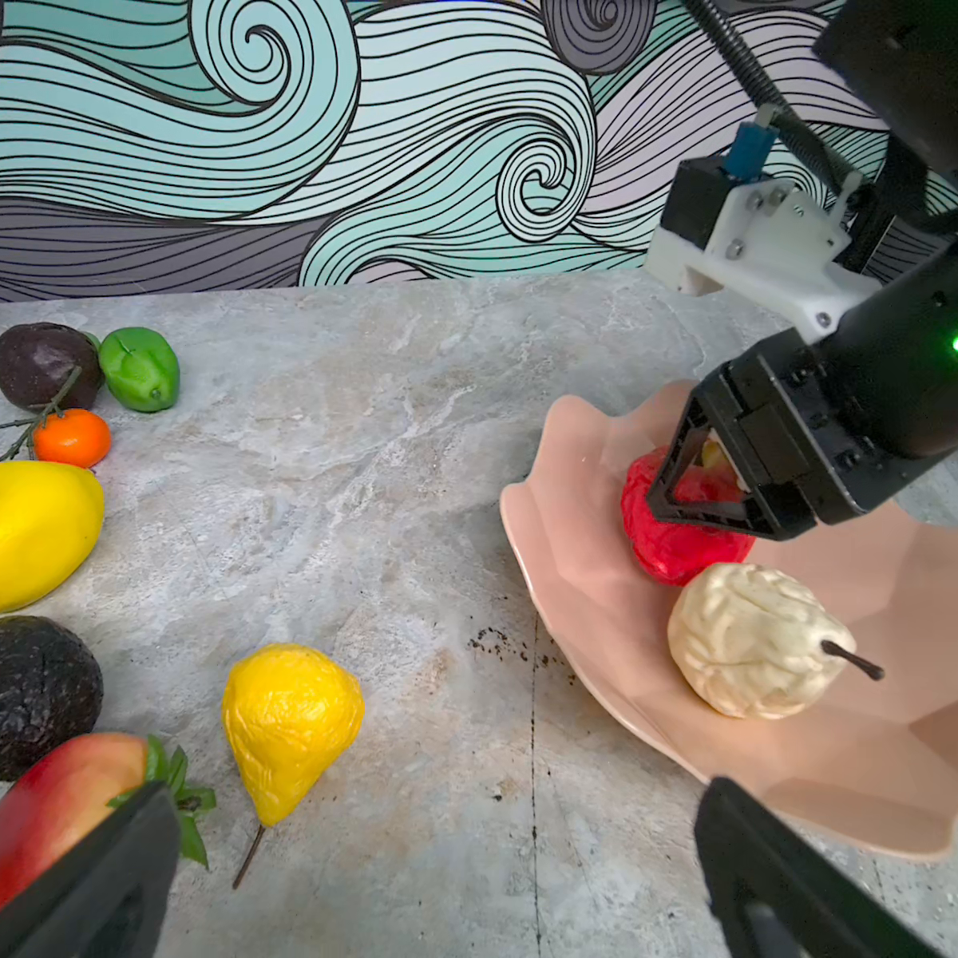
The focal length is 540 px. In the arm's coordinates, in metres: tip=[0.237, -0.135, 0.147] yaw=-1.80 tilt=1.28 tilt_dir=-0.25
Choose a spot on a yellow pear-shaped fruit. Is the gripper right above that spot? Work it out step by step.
Yellow pear-shaped fruit: pixel (290, 696)
Spot straight below the gripper: below the image
Offset right in the image ~ -0.047 m
Offset up in the image ~ 0.067 m
Image right, in the arm's axes = (cos(yaw), sin(yaw)) = (cos(-1.80), sin(-1.80)) = (-0.227, -0.974)
Image up, in the arm's axes = (-sin(yaw), cos(yaw)) = (0.974, -0.227)
Move = offset right * image right + offset up * image up = -0.047 * (-0.227, -0.974) + 0.067 * (0.974, -0.227) = (0.076, 0.031) m
Goal = tip + move = (0.237, -0.135) + (0.076, 0.031) = (0.313, -0.104) m
Distance to move = sqrt(0.076**2 + 0.031**2) = 0.082 m
Lined up (within 0.02 m)? 0.082 >= 0.02, so no
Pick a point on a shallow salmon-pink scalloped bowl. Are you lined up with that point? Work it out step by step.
Shallow salmon-pink scalloped bowl: pixel (913, 750)
Spot straight below the gripper: below the image
Offset right in the image ~ 0.211 m
Offset up in the image ~ 0.060 m
Image right, in the arm's axes = (cos(yaw), sin(yaw)) = (cos(-1.80), sin(-1.80)) = (-0.227, -0.974)
Image up, in the arm's axes = (-sin(yaw), cos(yaw)) = (0.974, -0.227)
Move = offset right * image right + offset up * image up = 0.211 * (-0.227, -0.974) + 0.060 * (0.974, -0.227) = (0.011, -0.219) m
Goal = tip + move = (0.237, -0.135) + (0.011, -0.219) = (0.248, -0.354) m
Distance to move = sqrt(0.011**2 + (-0.219)**2) = 0.219 m
Lined up (within 0.02 m)? 0.219 >= 0.02, so no
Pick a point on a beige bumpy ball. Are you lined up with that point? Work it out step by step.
Beige bumpy ball: pixel (748, 627)
Spot straight below the gripper: below the image
Offset right in the image ~ 0.138 m
Offset up in the image ~ 0.094 m
Image right, in the arm's axes = (cos(yaw), sin(yaw)) = (cos(-1.80), sin(-1.80)) = (-0.227, -0.974)
Image up, in the arm's axes = (-sin(yaw), cos(yaw)) = (0.974, -0.227)
Move = offset right * image right + offset up * image up = 0.138 * (-0.227, -0.974) + 0.094 * (0.974, -0.227) = (0.060, -0.156) m
Goal = tip + move = (0.237, -0.135) + (0.060, -0.156) = (0.297, -0.291) m
Distance to move = sqrt(0.060**2 + (-0.156)**2) = 0.167 m
Lined up (within 0.02 m)? 0.167 >= 0.02, so no
